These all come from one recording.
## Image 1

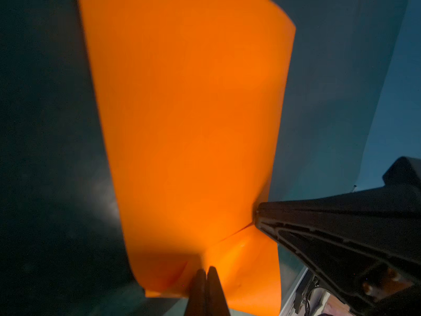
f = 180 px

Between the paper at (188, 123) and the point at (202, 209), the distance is thirty-eight millimetres.
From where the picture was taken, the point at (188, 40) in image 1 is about fifty-six millimetres away.
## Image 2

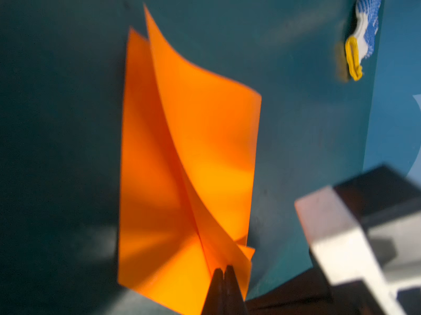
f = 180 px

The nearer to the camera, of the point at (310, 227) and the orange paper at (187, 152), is the point at (310, 227).
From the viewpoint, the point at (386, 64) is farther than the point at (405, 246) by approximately three hundred sixty millimetres.
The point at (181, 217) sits one hundred four millimetres from the camera.
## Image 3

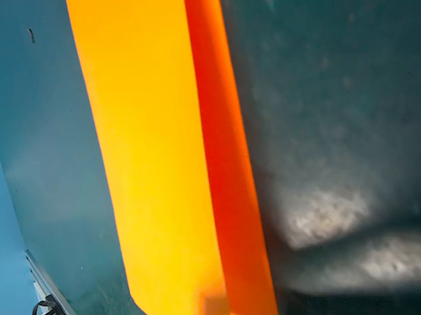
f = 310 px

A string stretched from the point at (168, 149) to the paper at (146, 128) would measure fifteen millimetres.
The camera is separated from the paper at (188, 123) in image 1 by sixty-two millimetres.
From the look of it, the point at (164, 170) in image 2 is ninety-six millimetres from the camera.
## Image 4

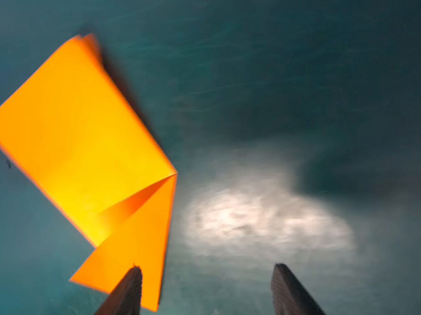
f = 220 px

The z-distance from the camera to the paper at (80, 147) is one hundred fifty-three millimetres.
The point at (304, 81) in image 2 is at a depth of one hundred eighty-six millimetres.
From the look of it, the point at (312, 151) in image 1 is one hundred seventy-eight millimetres from the camera.
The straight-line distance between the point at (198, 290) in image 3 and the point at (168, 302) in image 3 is thirty-six millimetres.
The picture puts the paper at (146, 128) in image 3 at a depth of one hundred sixteen millimetres.
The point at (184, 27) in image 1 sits fifty-five millimetres from the camera.
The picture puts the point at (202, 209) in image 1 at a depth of eighty millimetres.
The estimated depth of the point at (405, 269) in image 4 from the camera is one hundred eleven millimetres.
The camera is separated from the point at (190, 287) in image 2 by one hundred twelve millimetres.
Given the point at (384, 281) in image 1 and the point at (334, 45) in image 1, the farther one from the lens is the point at (334, 45) in image 1.
